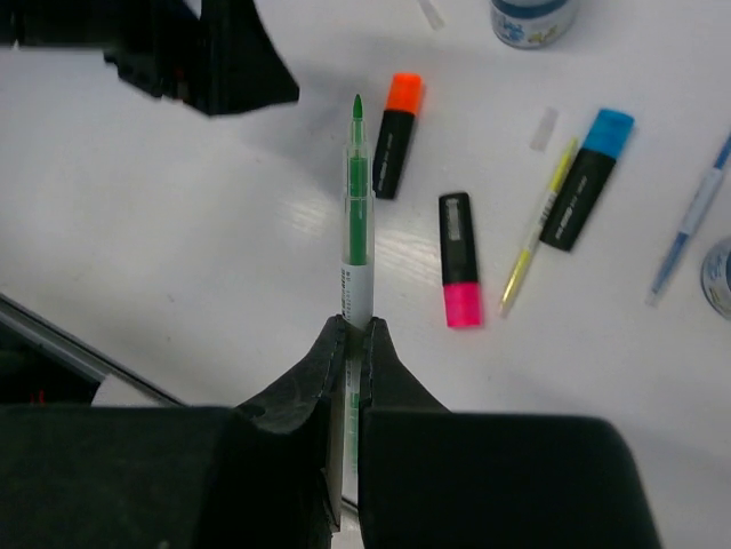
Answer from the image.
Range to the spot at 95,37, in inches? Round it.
9in
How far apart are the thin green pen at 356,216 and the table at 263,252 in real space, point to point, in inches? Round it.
12in
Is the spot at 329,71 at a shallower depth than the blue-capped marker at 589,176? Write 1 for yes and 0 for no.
0
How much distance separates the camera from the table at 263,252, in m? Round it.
0.41m
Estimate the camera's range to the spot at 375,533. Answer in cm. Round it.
3cm
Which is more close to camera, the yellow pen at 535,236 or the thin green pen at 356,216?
the thin green pen
